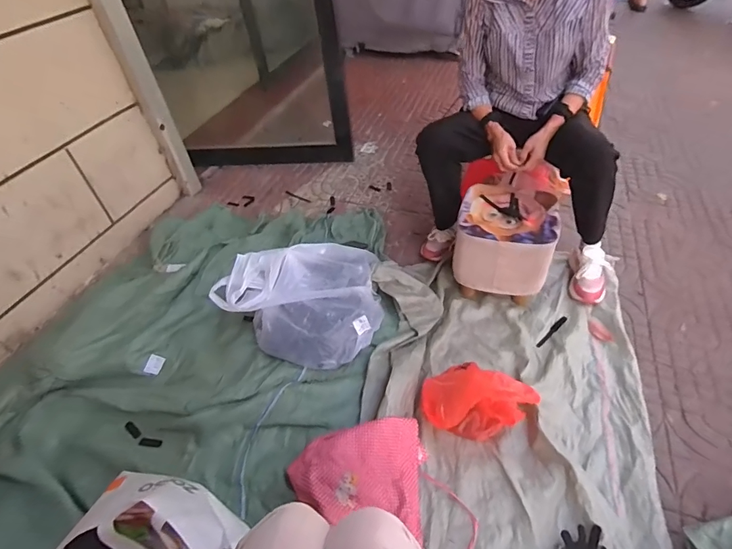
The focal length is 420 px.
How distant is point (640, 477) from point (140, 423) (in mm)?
1079

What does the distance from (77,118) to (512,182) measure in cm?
131.0

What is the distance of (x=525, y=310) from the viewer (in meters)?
1.166

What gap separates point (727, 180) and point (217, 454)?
6.184 ft

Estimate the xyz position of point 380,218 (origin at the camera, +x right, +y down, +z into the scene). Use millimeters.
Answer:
(49, -194, 1461)

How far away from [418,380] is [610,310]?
0.577 m

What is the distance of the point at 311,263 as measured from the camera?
1.133m

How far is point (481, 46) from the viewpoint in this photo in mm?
1160

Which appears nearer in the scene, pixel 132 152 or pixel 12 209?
pixel 12 209

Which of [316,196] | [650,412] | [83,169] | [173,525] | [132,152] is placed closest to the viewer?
[173,525]

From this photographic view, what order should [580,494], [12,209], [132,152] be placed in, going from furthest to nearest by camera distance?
[132,152], [12,209], [580,494]

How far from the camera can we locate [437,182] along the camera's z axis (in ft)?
3.937

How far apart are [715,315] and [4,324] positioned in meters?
1.826

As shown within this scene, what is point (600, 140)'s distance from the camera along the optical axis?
1.028 metres

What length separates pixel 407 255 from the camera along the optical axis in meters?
1.410

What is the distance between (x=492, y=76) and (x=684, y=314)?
83.1 cm

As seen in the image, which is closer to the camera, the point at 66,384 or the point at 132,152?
the point at 66,384

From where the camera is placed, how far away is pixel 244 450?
94.6cm

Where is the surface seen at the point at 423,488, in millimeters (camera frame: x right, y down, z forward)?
(118, 440, 868)

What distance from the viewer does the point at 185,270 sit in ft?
4.071

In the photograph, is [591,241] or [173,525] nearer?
[173,525]

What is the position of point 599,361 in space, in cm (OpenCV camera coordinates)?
(57.6, 21.5, 104.3)

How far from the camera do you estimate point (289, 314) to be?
1082 millimetres
